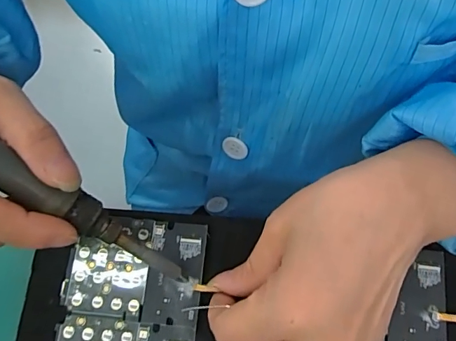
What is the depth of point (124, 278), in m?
0.231
